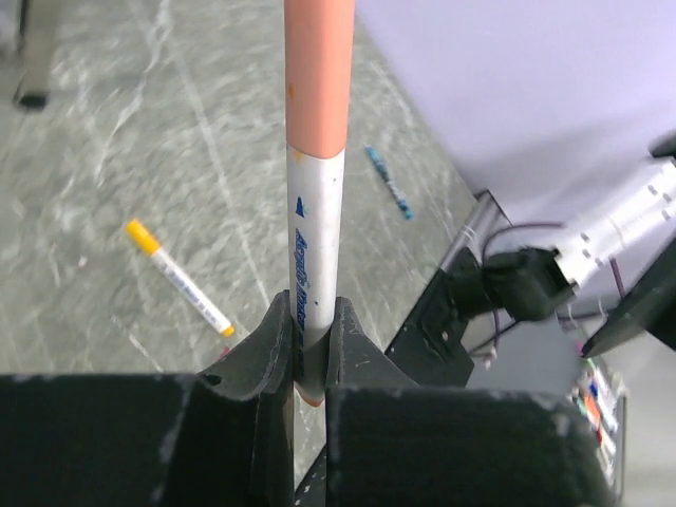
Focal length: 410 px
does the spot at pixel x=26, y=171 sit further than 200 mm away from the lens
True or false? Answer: True.
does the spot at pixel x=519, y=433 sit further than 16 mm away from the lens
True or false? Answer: True.
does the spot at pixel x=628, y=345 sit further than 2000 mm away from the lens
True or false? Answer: False.
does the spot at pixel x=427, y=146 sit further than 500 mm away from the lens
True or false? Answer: True.
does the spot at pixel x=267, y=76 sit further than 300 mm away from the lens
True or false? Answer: True.
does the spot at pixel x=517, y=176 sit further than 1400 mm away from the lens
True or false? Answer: False.
